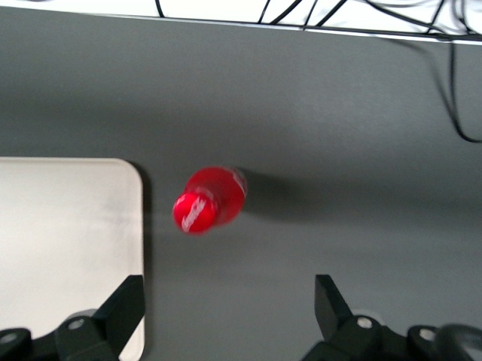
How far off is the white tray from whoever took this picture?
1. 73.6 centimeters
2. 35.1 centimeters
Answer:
2. 35.1 centimeters
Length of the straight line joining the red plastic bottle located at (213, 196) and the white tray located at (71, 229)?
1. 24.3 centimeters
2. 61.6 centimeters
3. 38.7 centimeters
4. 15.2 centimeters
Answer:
1. 24.3 centimeters
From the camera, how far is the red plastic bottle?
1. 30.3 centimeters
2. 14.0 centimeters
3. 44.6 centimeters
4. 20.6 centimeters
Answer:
4. 20.6 centimeters
